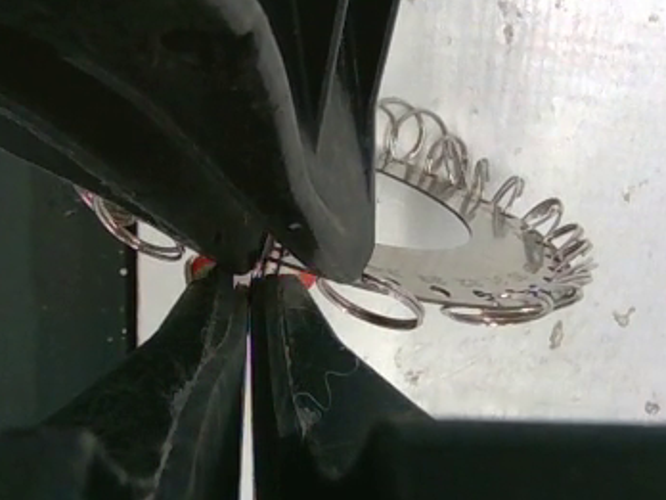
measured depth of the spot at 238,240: 127 millimeters
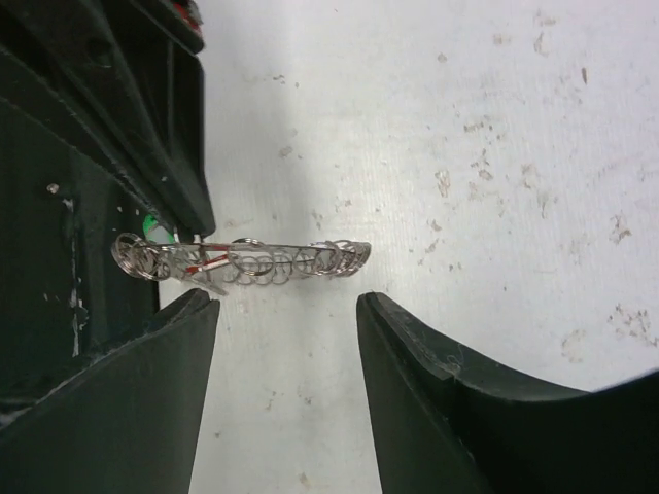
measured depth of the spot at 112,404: 65 millimeters
